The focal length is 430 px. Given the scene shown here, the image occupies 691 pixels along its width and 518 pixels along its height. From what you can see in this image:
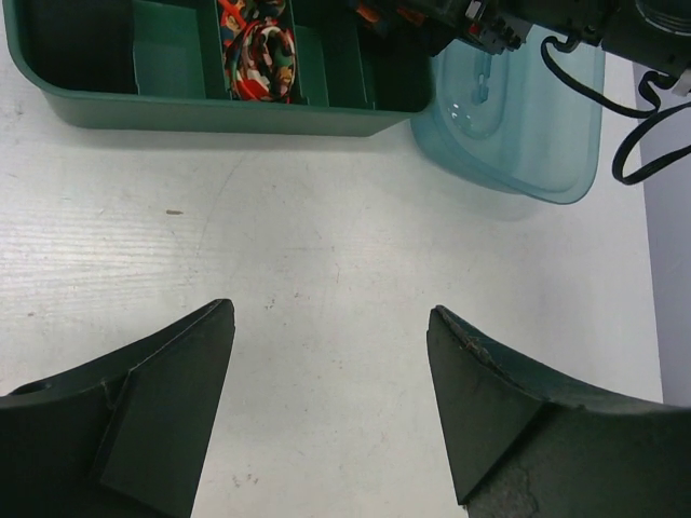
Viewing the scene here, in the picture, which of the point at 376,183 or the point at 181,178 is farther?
the point at 376,183

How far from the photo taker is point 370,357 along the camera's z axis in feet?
1.39

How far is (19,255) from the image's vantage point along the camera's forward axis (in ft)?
0.97

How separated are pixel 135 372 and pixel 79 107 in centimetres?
25.8

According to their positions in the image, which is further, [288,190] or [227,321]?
[288,190]

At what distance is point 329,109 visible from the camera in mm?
329

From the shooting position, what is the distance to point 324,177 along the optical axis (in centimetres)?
41.3

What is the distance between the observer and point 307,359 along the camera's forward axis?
0.39 metres

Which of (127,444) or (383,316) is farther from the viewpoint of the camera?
(383,316)

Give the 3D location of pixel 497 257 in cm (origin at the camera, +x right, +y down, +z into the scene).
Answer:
(18.6, -0.8, 51.3)

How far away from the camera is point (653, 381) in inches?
25.78

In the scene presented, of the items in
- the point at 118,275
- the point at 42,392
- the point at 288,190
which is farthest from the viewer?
the point at 288,190

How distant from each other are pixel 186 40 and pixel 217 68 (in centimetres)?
7.4

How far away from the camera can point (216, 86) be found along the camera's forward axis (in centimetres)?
32.7

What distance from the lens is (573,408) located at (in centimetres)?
6.0

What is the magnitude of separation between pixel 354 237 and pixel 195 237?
0.15m

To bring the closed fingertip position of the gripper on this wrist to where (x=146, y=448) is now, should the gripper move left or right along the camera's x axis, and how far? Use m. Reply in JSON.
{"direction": "left", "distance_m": 0.035}

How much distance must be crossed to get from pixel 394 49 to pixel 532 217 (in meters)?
0.29

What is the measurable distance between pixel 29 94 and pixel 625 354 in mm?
767

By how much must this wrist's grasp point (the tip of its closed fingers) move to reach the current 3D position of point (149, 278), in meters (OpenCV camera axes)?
(-0.148, -0.005, 0.185)

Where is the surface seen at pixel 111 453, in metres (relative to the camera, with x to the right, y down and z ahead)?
(-0.041, 0.033, 0.074)

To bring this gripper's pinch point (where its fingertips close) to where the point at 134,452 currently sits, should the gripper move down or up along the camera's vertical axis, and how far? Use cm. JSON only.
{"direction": "down", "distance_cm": 1.9}

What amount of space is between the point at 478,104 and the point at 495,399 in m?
0.50

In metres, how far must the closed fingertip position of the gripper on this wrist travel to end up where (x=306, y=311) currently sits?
0.25

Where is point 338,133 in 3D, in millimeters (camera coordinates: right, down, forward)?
(-5, -124, 404)

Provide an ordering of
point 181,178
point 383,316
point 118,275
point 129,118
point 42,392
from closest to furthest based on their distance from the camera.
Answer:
point 42,392
point 129,118
point 118,275
point 181,178
point 383,316

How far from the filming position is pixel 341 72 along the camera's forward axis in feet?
1.27
